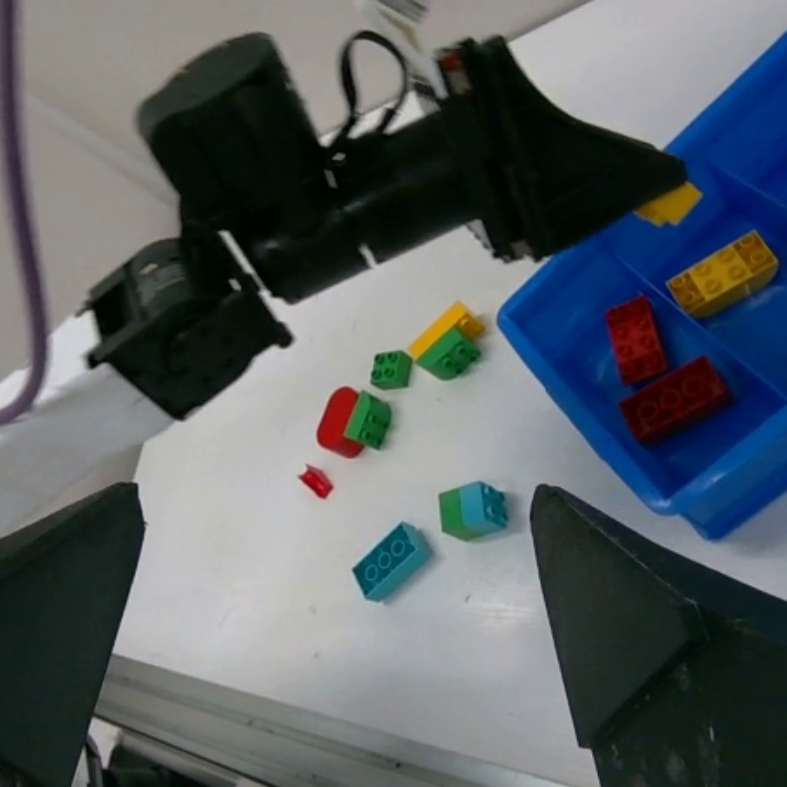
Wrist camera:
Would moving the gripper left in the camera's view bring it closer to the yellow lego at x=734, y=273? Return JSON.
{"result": "no"}
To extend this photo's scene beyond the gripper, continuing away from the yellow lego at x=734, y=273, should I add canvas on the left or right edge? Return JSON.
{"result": "left"}
